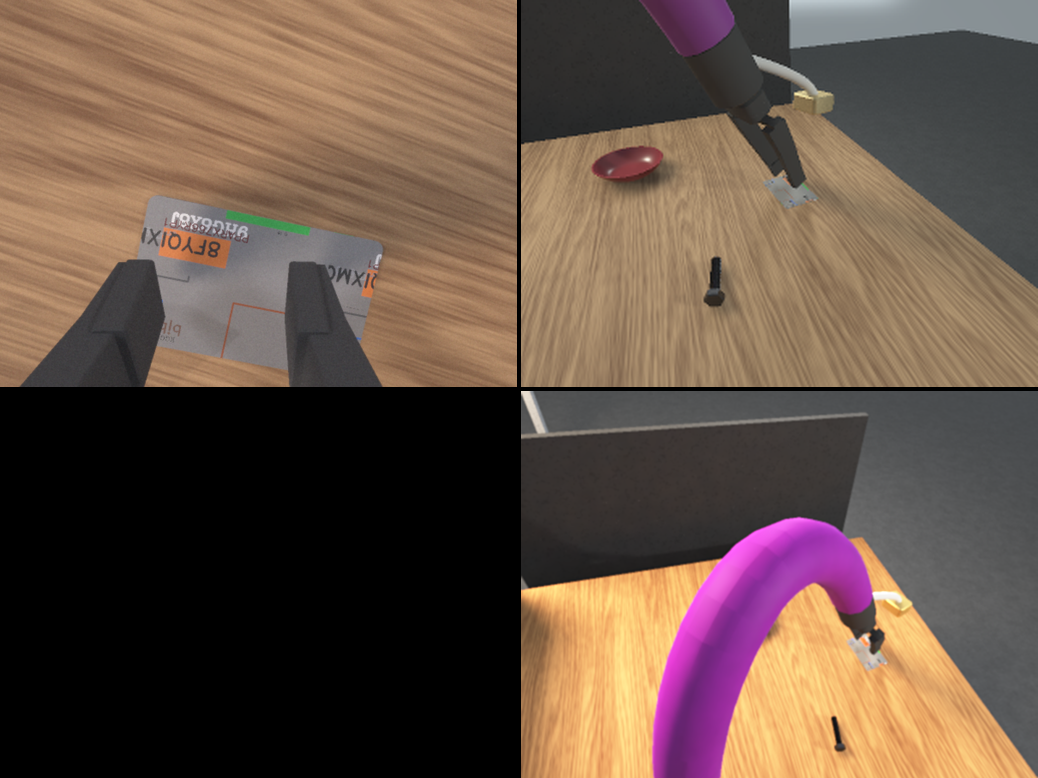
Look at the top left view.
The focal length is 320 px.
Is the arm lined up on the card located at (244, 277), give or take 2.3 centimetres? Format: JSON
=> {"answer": true}
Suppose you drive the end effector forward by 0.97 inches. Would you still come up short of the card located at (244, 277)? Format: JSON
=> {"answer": false}
